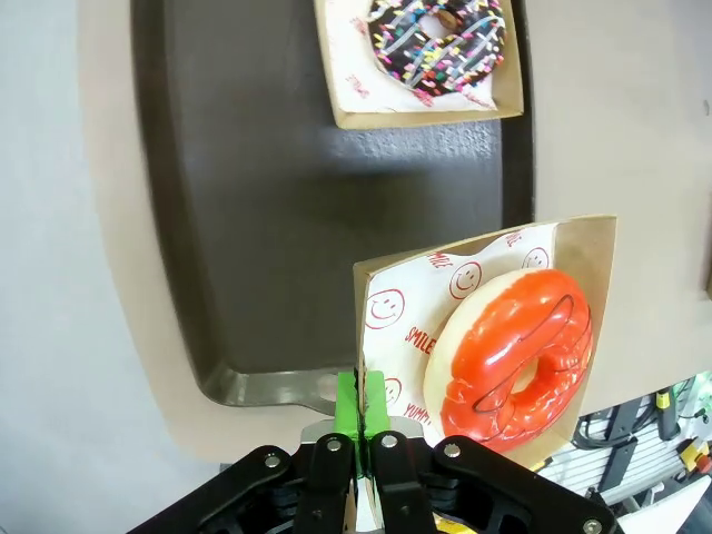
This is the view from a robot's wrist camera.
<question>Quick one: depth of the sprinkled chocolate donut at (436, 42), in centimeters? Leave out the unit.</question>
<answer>22.7</answer>
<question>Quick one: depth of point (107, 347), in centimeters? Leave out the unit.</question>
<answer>132.2</answer>
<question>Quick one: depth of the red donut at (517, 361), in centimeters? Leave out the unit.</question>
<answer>14.6</answer>
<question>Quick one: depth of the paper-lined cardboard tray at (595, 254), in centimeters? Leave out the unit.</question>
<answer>16.8</answer>
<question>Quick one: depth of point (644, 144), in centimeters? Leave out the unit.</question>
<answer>29.4</answer>
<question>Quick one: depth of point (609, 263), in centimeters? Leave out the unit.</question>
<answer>16.6</answer>
